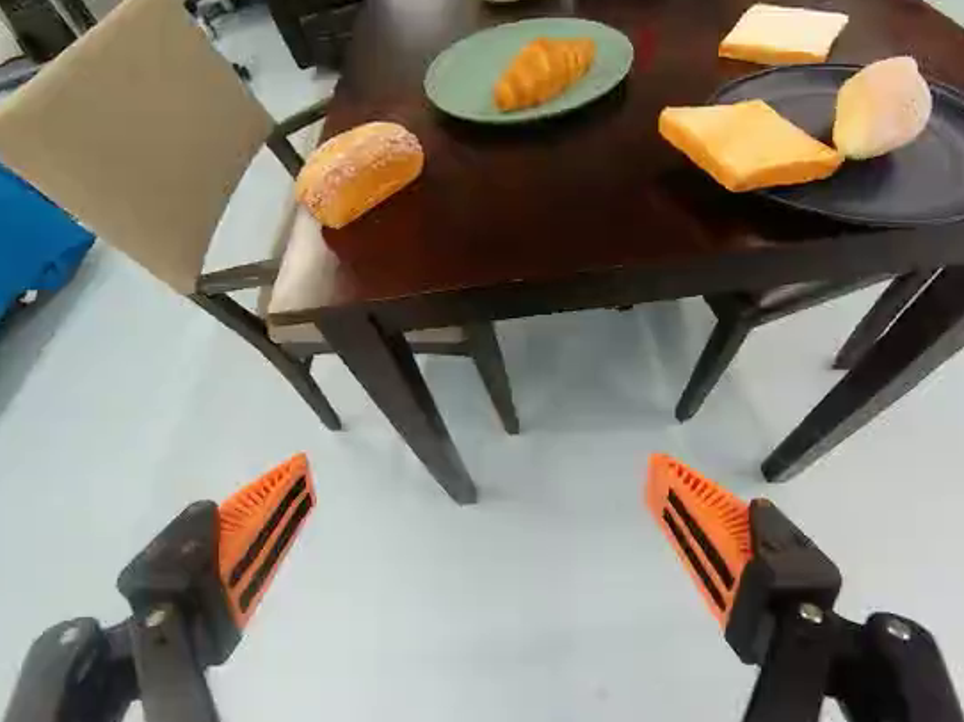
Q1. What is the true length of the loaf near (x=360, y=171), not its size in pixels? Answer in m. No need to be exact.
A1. 0.13 meters.

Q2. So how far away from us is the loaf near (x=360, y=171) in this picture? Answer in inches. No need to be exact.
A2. 16 inches.

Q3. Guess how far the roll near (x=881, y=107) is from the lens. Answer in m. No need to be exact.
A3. 0.32 meters.

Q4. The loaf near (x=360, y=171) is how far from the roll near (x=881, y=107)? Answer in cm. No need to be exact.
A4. 44 centimeters.

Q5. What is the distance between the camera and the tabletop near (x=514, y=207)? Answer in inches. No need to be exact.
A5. 16 inches.

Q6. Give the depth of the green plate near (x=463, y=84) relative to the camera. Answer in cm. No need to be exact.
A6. 53 centimeters.

